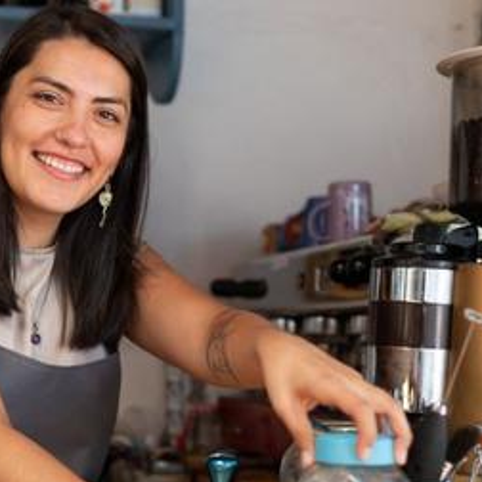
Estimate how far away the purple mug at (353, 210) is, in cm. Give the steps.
Edges: (350, 179), (350, 238)
Real span ~ 12.1 cm
Span in pixels = 238 - 179 = 59 px
Focal length ~ 1160 px
Distance = focal length * real span / span in pixels = 1160 * 12.1 / 59 = 237.9 cm
